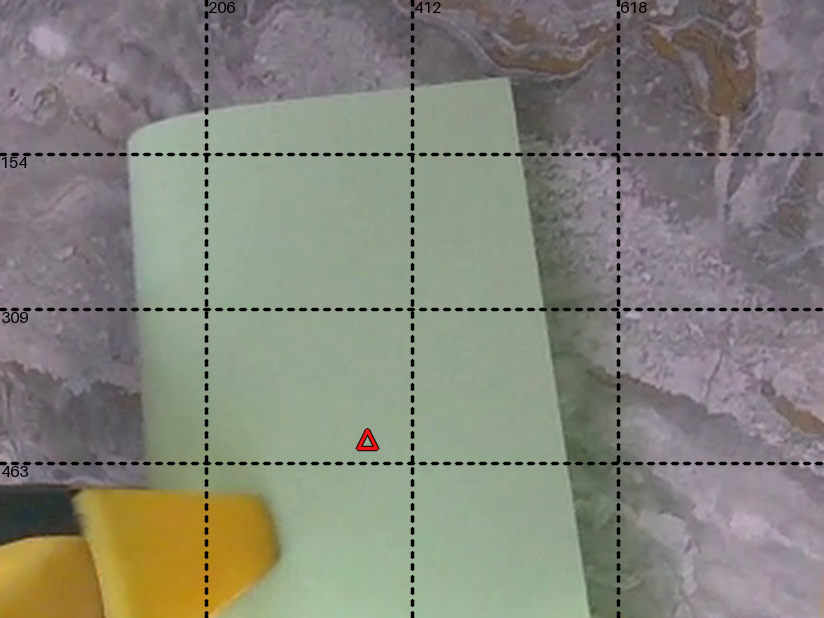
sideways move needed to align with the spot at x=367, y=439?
1.9 centimeters left.
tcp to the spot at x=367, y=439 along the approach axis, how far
9.3 centimeters.
